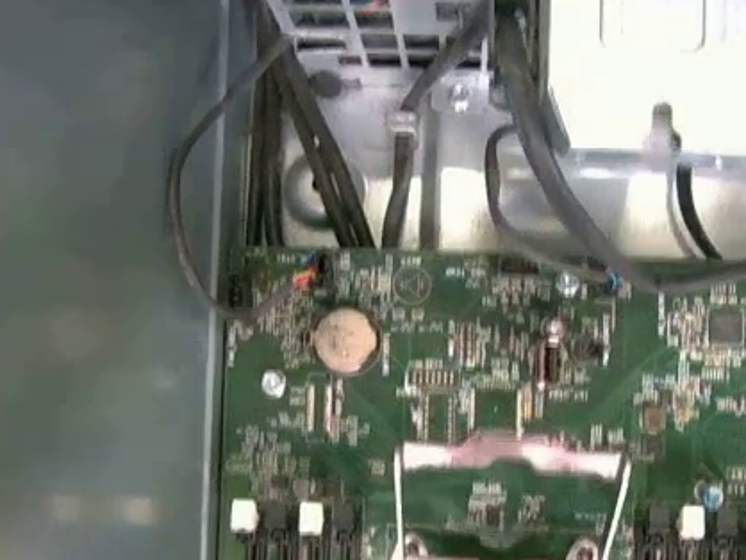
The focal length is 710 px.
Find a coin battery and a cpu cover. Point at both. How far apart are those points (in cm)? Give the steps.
Coin battery: at (345, 337), depth ≈ 22.4 cm
Cpu cover: at (509, 448), depth ≈ 22.6 cm
Difference in the image plane ≈ 6.3 cm
Depth difference = 22.6 - 22.4 = 0.2 cm
Total distance = √(difference in the image plane² + depth difference²) = √(6.3² + 0.2²) = 6.3 cm
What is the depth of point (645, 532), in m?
0.215
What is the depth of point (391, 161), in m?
0.249
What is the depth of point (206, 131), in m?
0.212
